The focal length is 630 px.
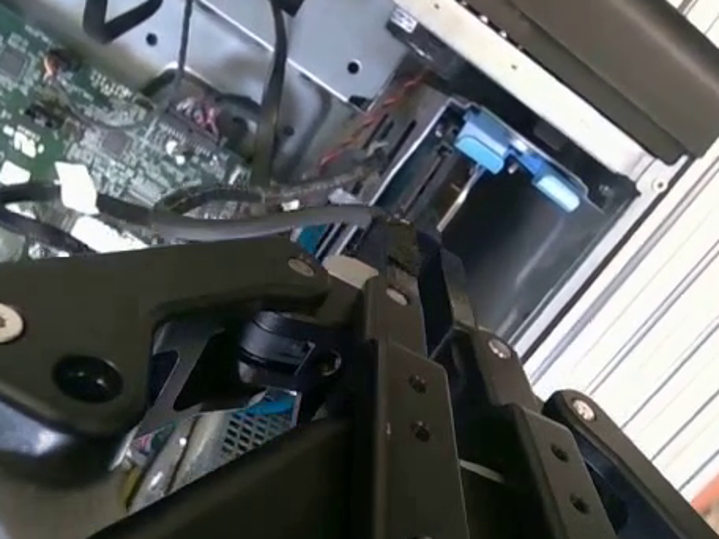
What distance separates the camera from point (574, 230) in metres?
0.229

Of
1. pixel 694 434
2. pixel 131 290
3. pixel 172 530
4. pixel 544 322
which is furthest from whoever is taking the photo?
pixel 694 434

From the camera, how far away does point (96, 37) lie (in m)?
0.263

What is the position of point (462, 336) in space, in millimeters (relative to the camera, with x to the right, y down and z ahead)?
(21, 13, 122)

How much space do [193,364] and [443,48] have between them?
0.468 feet

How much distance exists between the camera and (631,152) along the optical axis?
19.1cm

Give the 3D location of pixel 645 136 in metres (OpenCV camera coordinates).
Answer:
(0.088, -0.041, 0.189)

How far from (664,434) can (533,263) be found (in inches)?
10.79

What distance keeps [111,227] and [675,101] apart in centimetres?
28.2

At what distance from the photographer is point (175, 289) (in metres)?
0.089

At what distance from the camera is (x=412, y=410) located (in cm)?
8.4

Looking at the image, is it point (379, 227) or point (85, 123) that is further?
point (85, 123)

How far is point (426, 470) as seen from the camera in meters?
0.075

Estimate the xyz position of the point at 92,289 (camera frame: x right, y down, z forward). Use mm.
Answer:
(-34, 3, 81)

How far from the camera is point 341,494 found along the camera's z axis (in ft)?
0.248

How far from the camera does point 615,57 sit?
0.180 m

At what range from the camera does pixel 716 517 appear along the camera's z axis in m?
0.642

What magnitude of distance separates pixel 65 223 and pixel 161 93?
8.8 cm

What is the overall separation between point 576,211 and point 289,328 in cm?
16.1

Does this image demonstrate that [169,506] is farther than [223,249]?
No

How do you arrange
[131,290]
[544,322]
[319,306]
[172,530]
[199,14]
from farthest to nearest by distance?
1. [199,14]
2. [544,322]
3. [319,306]
4. [131,290]
5. [172,530]

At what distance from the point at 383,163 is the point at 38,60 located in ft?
0.655

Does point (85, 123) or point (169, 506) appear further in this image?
point (85, 123)
